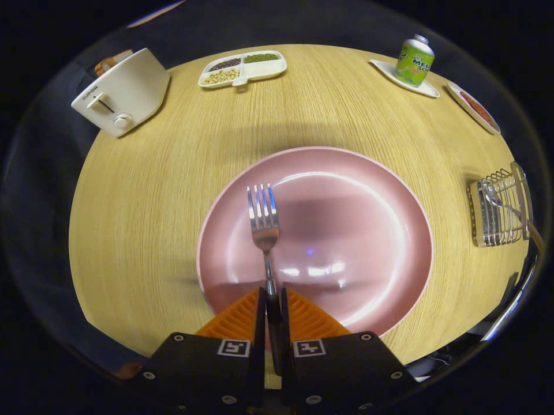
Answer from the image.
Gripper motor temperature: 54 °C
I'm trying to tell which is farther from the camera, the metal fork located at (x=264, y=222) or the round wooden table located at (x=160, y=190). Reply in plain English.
As for the metal fork located at (x=264, y=222) and the round wooden table located at (x=160, y=190), the farther away is the round wooden table.
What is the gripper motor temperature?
54 °C
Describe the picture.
A gripper holds a metal fork over a large pink plate on a wooden table, with a white toaster, a divided dish of food, a green can and a wire rack around it.
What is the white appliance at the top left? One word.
Toaster
